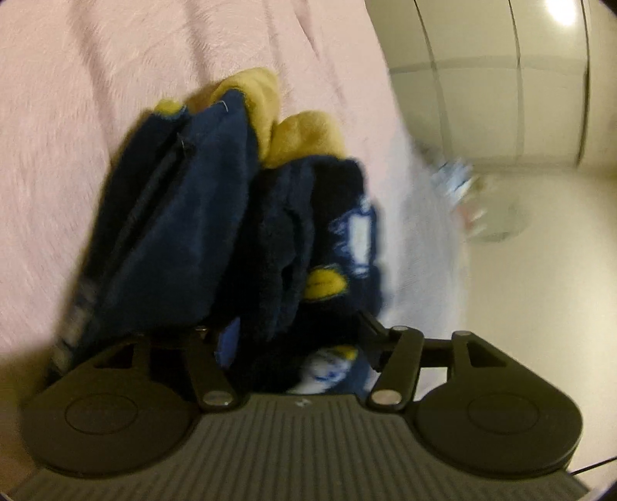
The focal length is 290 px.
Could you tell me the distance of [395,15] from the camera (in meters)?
1.209

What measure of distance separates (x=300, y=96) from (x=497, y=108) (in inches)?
80.75

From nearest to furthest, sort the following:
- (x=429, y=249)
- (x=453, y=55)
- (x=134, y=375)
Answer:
(x=134, y=375), (x=429, y=249), (x=453, y=55)

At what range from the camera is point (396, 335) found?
0.321 feet

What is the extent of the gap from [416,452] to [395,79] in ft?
6.739

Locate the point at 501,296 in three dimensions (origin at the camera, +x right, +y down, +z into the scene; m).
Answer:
(1.196, 0.260, 1.443)

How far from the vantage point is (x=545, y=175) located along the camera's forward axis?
1.756 metres

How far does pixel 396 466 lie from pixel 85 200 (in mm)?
153

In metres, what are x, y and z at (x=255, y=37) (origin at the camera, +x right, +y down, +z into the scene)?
(-0.047, -0.202, 0.206)

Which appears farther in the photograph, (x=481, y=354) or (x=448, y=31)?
(x=448, y=31)

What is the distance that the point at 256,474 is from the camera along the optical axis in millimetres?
40

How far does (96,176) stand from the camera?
0.109 metres

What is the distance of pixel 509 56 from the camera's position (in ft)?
3.778

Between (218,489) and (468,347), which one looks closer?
(218,489)

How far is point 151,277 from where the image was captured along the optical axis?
0.329ft

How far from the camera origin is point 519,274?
1474mm

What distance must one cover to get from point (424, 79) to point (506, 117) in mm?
706
